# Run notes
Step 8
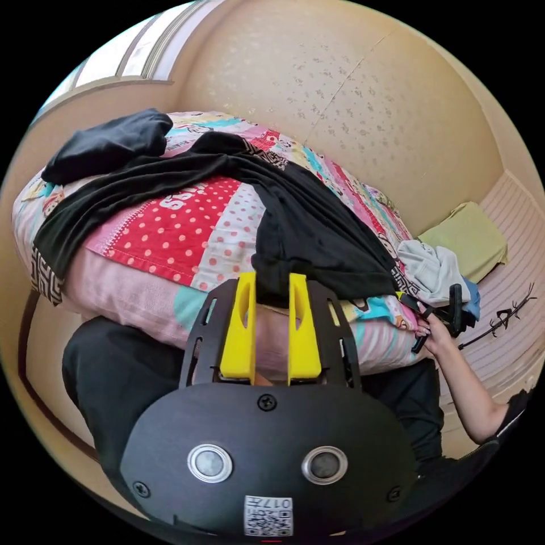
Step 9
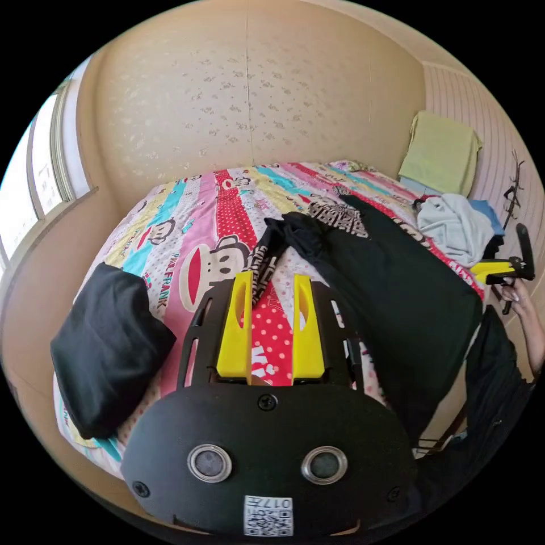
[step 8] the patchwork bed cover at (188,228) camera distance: 17 centimetres.
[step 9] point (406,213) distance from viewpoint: 58 centimetres.
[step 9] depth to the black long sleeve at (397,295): 28 centimetres.
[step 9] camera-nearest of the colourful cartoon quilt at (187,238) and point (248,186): The colourful cartoon quilt at (187,238).
